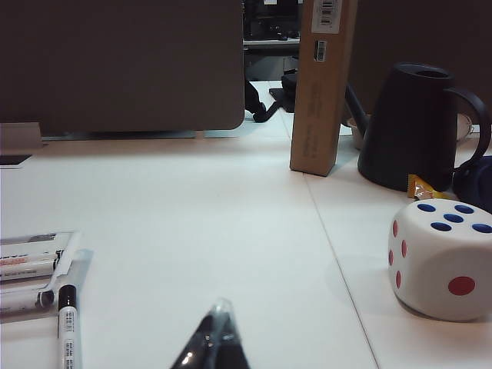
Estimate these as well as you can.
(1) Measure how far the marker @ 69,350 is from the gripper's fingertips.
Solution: 249 mm away.
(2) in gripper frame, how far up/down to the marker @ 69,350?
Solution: Shift 179 mm down.
